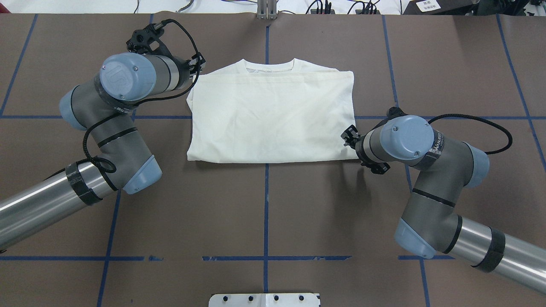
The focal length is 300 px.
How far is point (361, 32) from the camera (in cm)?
102.3
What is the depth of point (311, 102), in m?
0.91
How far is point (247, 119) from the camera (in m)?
0.88
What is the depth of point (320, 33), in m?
1.02
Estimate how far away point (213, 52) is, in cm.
98.2
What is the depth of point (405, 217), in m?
0.56
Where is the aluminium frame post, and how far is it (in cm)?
(266, 9), 99.3 cm
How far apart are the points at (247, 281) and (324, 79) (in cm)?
62.4
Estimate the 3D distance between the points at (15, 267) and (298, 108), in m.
0.84
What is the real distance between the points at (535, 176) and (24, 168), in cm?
143.5
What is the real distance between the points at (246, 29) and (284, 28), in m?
0.13
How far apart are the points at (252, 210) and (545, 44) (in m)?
1.13
